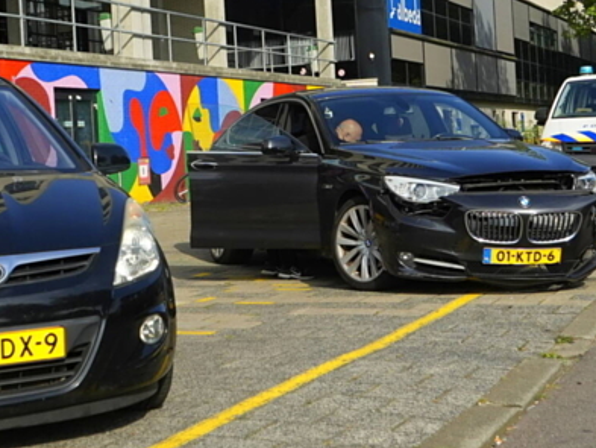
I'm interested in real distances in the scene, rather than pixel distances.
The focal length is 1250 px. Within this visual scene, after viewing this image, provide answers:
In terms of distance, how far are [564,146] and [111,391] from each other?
1274 centimetres

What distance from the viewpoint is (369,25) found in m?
36.4

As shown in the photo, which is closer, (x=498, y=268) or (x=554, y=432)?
(x=554, y=432)

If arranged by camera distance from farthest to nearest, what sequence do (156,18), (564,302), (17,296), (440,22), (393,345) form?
1. (440,22)
2. (156,18)
3. (564,302)
4. (393,345)
5. (17,296)

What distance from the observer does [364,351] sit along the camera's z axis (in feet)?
23.2

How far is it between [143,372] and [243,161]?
5532mm

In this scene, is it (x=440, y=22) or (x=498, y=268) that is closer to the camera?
(x=498, y=268)

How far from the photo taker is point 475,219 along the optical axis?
8907 mm

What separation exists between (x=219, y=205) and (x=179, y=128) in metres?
14.6

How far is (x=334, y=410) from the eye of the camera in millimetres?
5579

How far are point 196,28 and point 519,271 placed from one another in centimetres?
2726

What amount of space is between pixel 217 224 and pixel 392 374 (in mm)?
4759

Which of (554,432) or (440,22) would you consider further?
(440,22)

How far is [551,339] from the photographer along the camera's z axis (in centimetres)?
736

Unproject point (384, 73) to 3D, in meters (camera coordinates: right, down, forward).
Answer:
(2.50, -4.36, 36.35)

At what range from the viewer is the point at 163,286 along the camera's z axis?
524cm

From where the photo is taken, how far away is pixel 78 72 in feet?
70.5

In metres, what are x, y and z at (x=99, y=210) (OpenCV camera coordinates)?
(-0.85, -0.06, 5.37)

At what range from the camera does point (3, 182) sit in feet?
18.3

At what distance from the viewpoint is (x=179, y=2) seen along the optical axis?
38179mm

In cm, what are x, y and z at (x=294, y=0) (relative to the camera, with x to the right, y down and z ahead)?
(-9, -645, 3598)

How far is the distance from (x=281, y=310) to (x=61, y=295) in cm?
421

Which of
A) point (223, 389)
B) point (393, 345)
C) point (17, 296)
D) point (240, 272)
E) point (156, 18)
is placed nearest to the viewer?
point (17, 296)
